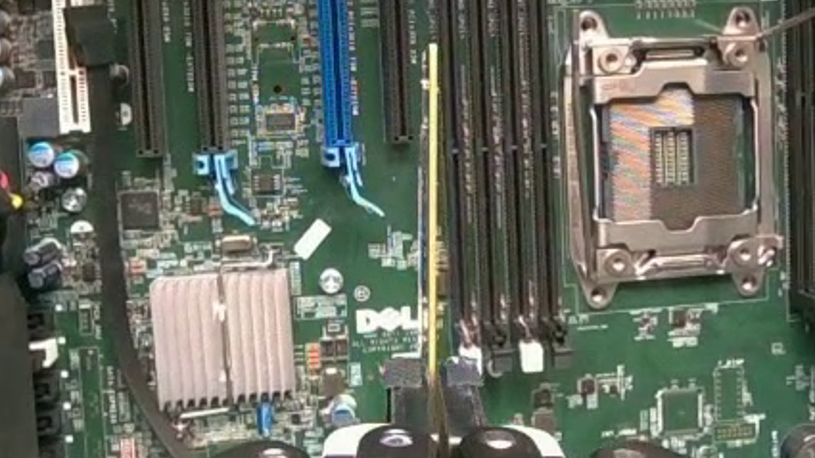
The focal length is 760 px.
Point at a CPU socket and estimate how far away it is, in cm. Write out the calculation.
Location: (666, 115)
Endpoints: (662, 40), (677, 277)
Size in pixels = √((677 − 662)² + (277 − 40)²) = 237 px
Real size ≈ 8.3 cm
Depth = focal length × real size / size in pixels = 760 × 8.3 / 237 = 26.6 cm
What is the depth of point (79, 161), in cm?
24.0
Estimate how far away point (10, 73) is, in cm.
24.0
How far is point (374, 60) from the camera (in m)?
0.253
